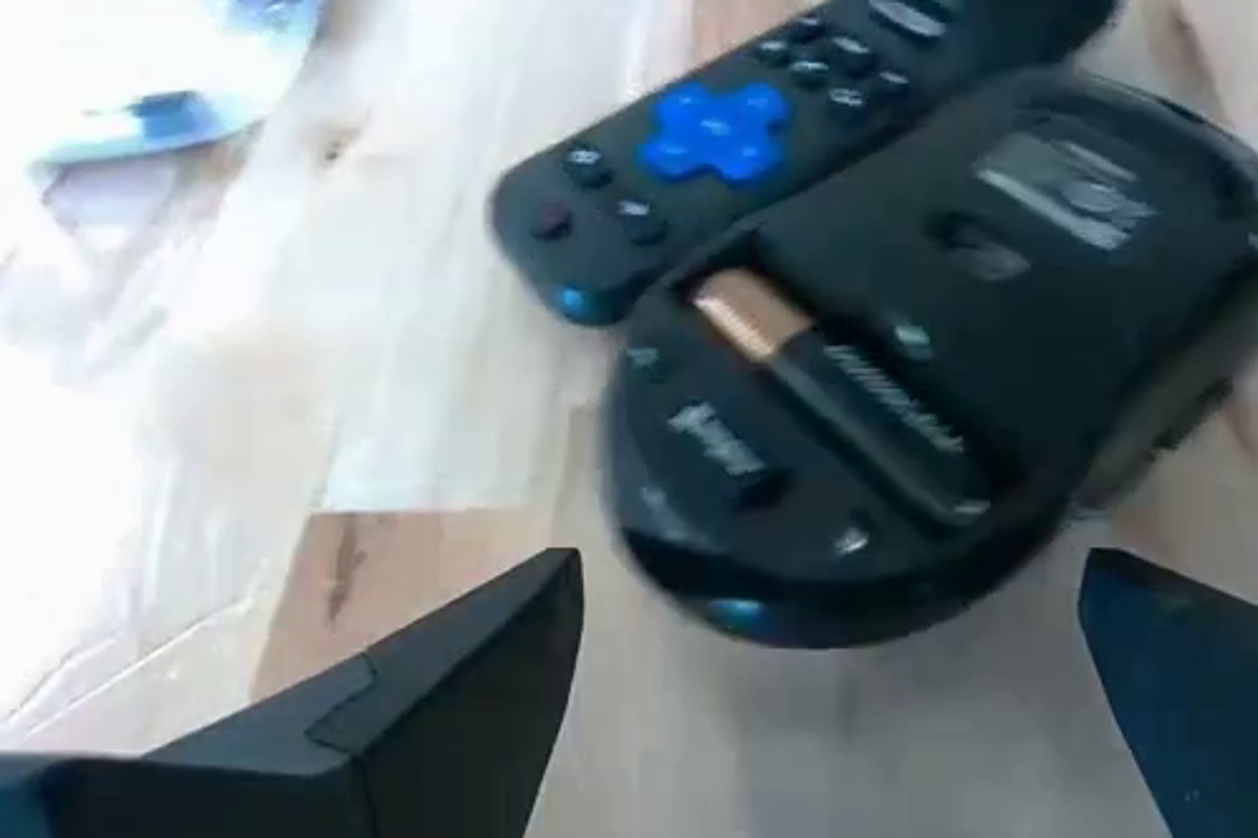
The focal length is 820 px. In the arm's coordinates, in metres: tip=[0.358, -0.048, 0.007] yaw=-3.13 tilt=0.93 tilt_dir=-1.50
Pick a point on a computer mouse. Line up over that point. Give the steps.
Computer mouse: pixel (953, 362)
Where the gripper would land: (829, 585)
Gap right in the image ≈ 0.016 m
Gap up in the image ≈ 0.018 m
Image right, in the arm's axes = (cos(yaw), sin(yaw)) = (cos(-3.13), sin(-3.13)) = (-1.000, -0.012)
Image up, in the arm's axes = (-sin(yaw), cos(yaw)) = (0.012, -1.000)
Move = gap right × image right + gap up × image up = 0.016 × (-1.000, -0.012) + 0.018 × (0.012, -1.000) = (-0.016, -0.018) m
Goal = tip + move = (0.358, -0.048) + (-0.016, -0.018) = (0.342, -0.066) m
Length of the move = √((-0.016)² + (-0.018)²) = 0.024 m
Already lined up (within 0.02 m)? 0.024 ≥ 0.02, so no
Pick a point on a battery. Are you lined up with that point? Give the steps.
Battery: pixel (822, 372)
Where the gripper would land: (829, 585)
Gap right in the image ≈ 0.000 m
Gap up in the image ≈ 0.018 m
Image right, in the arm's axes = (cos(yaw), sin(yaw)) = (cos(-3.13), sin(-3.13)) = (-1.000, -0.012)
Image up, in the arm's axes = (-sin(yaw), cos(yaw)) = (0.012, -1.000)
Move = gap right × image right + gap up × image up = 0.000 × (-1.000, -0.012) + 0.018 × (0.012, -1.000) = (0.000, -0.018) m
Goal = tip + move = (0.358, -0.048) + (0.000, -0.018) = (0.358, -0.066) m
Length of the move = √(0.000² + (-0.018)²) = 0.018 m
Lined up (within 0.02 m)? 0.018 < 0.02, so yes
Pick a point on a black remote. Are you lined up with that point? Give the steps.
Black remote: pixel (774, 107)
Where the gripper would land: (829, 585)
Gap right in the image ≈ -0.006 m
Gap up in the image ≈ 0.094 m
Image right, in the arm's axes = (cos(yaw), sin(yaw)) = (cos(-3.13), sin(-3.13)) = (-1.000, -0.012)
Image up, in the arm's axes = (-sin(yaw), cos(yaw)) = (0.012, -1.000)
Move = gap right × image right + gap up × image up = -0.006 × (-1.000, -0.012) + 0.094 × (0.012, -1.000) = (0.007, -0.094) m
Goal = tip + move = (0.358, -0.048) + (0.007, -0.094) = (0.365, -0.142) m
Length of the move = √(0.007² + (-0.094)²) = 0.094 m
Lined up (within 0.02 m)? 0.094 ≥ 0.02, so no
